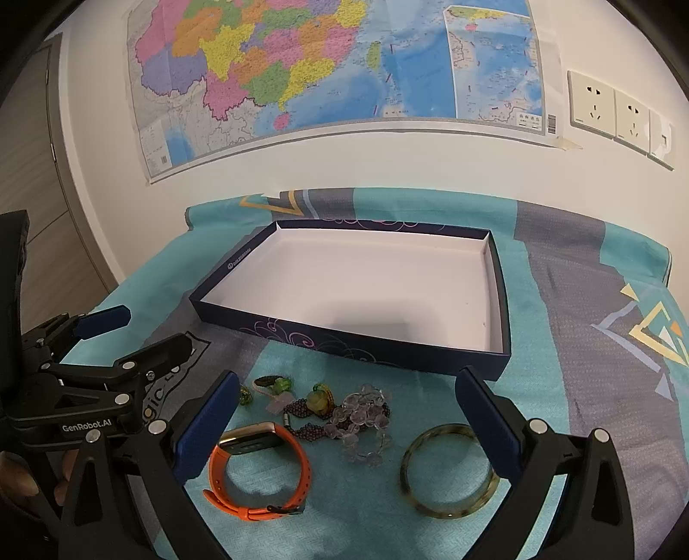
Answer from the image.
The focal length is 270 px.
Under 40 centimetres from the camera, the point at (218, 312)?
Yes.
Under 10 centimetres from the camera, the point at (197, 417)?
Yes.
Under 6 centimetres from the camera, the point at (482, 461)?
No.
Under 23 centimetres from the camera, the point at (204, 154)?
No.
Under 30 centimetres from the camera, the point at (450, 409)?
Yes.
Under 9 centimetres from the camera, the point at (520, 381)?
No.
